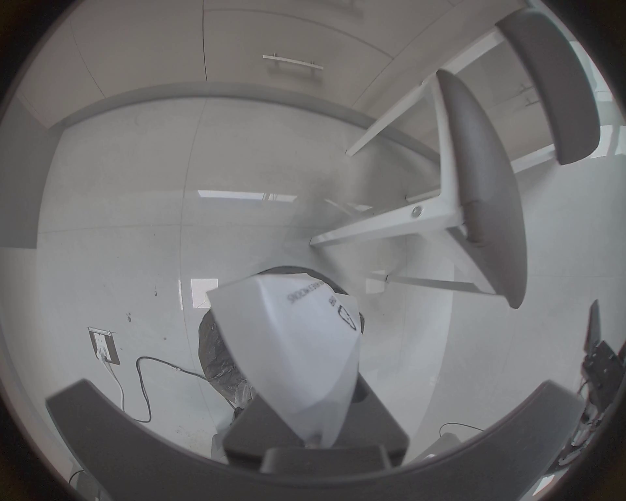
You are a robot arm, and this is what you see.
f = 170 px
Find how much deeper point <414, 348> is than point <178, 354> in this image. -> 33.3 cm
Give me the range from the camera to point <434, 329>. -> 75.3 cm
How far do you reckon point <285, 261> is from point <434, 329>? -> 90.0 cm
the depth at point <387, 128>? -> 57.1 cm
